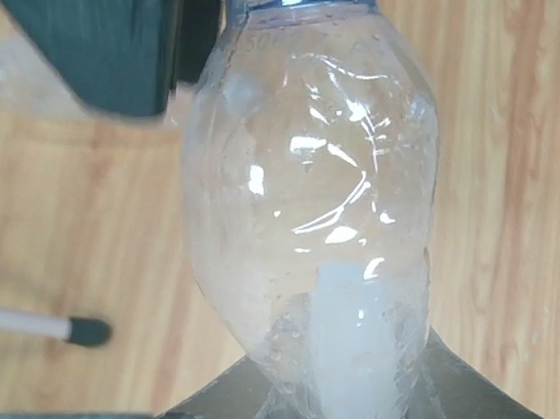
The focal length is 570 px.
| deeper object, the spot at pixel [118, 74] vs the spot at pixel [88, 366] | The spot at pixel [88, 366]. |
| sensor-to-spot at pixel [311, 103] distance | 8 cm. |
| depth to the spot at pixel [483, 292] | 30 cm. |
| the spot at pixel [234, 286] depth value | 9 cm. |
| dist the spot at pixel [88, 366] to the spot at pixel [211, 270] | 35 cm. |
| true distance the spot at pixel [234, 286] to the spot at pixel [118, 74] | 4 cm. |
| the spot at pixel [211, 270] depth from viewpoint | 9 cm. |
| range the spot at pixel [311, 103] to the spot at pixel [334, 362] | 4 cm. |
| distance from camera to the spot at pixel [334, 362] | 8 cm. |
